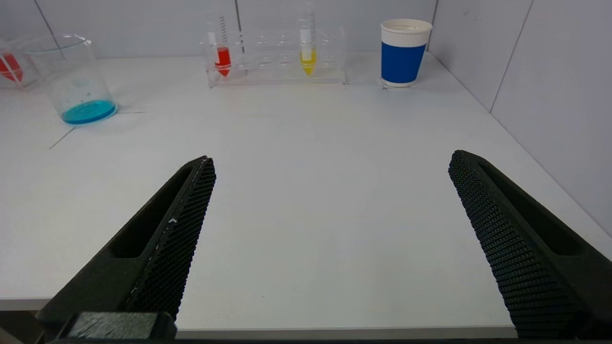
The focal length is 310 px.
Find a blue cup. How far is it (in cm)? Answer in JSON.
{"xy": [404, 35], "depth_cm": 45.6}
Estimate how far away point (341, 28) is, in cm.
59.2
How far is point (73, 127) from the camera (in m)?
0.439
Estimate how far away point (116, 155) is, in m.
0.378
